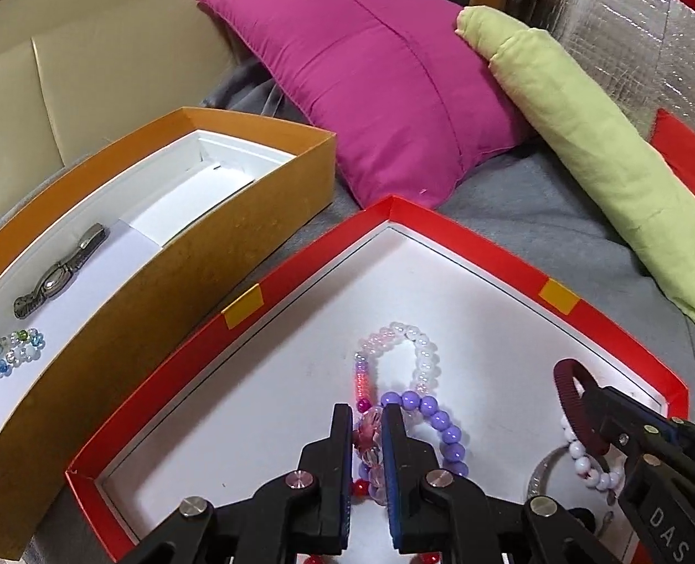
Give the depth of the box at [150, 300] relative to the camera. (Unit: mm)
The box at [150, 300] sits about 149 mm away.

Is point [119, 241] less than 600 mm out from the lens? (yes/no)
Yes

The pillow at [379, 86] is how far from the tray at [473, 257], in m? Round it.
approx 0.17 m

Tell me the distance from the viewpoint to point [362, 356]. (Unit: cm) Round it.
Looks like 17 cm.

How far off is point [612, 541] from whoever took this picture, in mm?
Its depth is about 100 mm.

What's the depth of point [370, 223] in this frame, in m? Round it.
0.24 m or so.

